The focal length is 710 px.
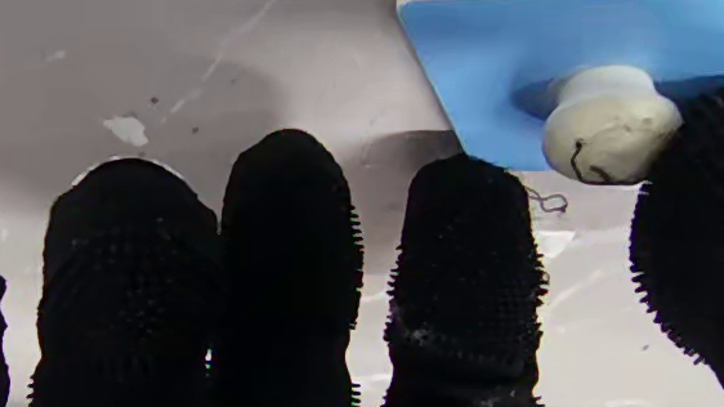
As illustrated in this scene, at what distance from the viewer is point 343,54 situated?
0.088m

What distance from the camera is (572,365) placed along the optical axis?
0.173 metres

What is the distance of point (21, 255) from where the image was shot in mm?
147

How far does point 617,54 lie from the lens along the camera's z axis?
82 millimetres

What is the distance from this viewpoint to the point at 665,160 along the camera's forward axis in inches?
3.21

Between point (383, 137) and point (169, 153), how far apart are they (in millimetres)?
34

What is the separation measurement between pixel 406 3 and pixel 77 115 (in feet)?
0.174

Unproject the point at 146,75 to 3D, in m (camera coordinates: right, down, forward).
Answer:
(-0.029, -0.017, 0.094)

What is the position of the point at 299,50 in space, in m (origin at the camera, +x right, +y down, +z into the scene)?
(-0.008, -0.019, 0.088)

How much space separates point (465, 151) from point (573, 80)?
19mm

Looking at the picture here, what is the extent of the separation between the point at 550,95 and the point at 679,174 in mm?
17

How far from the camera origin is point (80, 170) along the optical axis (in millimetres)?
115

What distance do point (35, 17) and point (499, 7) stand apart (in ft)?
0.182

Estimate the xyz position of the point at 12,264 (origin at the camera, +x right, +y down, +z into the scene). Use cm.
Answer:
(-8.1, 1.4, 15.2)

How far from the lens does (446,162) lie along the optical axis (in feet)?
0.326

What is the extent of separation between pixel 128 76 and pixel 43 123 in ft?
0.069

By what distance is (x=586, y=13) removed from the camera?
78mm

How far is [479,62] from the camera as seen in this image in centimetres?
8.5
